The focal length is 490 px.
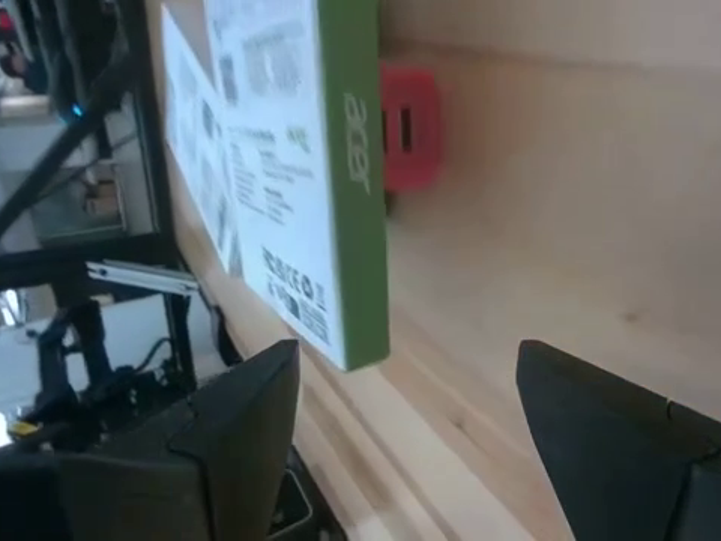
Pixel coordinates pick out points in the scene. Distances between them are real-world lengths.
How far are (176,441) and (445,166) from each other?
0.375ft

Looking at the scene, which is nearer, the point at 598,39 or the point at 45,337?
the point at 598,39

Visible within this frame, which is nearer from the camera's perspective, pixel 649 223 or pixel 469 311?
pixel 649 223

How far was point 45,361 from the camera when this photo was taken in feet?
2.55

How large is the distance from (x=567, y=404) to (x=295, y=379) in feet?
0.17

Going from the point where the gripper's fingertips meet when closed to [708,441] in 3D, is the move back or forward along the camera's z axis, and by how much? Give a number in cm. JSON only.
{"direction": "back", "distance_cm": 4.7}

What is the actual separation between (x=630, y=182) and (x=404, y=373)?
119 mm

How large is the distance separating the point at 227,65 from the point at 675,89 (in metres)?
0.12

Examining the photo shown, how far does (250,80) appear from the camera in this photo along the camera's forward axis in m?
0.14

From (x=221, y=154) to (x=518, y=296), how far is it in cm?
14.5

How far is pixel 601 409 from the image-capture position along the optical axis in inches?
2.95

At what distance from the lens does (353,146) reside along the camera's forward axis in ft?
0.36

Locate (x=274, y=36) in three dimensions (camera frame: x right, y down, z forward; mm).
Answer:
(-21, -56, 117)

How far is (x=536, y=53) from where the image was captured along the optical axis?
0.374 ft

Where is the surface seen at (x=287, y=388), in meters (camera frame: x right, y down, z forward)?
(-0.014, 0.023, 0.094)

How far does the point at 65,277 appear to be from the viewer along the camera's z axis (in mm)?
597

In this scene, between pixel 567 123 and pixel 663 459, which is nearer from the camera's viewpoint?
pixel 663 459

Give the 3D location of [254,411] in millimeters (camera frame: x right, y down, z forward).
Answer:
(-16, 22, 76)

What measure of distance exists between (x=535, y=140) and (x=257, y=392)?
3.49 inches

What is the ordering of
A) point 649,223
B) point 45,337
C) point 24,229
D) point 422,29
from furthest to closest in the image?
point 45,337
point 24,229
point 422,29
point 649,223

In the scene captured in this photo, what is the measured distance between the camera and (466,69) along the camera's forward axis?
0.442 feet

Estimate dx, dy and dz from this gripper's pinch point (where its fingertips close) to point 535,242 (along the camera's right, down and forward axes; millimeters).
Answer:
(34, -27, 16)

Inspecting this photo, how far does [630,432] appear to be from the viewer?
6.9 centimetres

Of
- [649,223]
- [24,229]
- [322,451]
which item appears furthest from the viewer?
[24,229]

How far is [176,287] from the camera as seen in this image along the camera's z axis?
0.59 m

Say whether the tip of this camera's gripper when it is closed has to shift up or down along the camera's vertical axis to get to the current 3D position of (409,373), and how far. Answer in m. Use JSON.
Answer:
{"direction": "down", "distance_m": 0.021}

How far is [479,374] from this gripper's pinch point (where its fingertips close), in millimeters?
55
